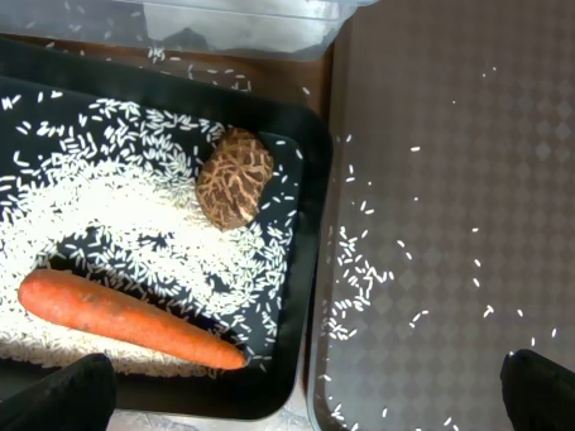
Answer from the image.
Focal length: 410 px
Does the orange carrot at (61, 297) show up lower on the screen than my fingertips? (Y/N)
N
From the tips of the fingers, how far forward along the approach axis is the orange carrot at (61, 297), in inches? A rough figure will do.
roughly 5in
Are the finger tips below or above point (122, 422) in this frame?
above
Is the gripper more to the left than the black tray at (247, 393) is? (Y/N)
N
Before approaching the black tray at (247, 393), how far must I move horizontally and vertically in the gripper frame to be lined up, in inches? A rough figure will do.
2in to the left, 6in down
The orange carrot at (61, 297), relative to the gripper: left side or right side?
left
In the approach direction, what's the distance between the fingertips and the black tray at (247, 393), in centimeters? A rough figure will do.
roughly 12cm
